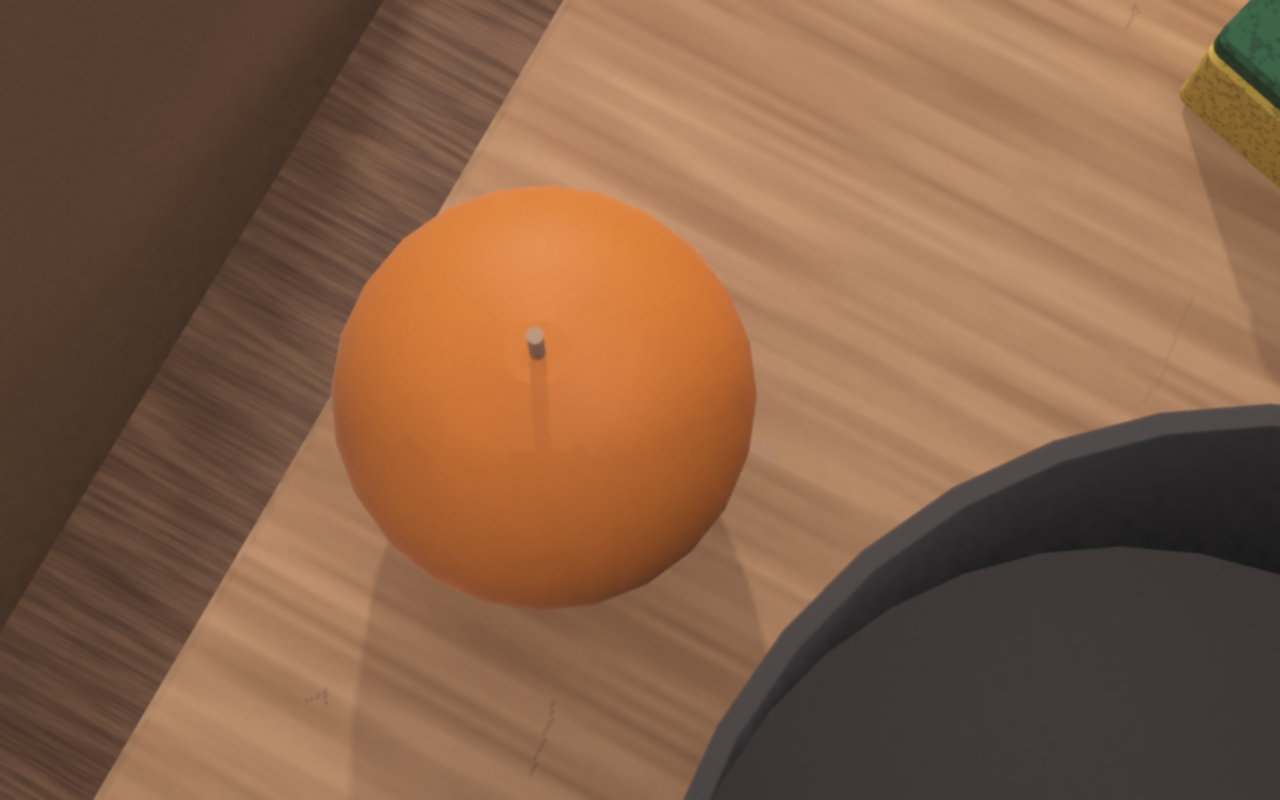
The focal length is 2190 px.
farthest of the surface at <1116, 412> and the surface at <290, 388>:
The surface at <290, 388>
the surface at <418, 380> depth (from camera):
328 millimeters
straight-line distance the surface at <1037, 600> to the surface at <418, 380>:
118 millimeters
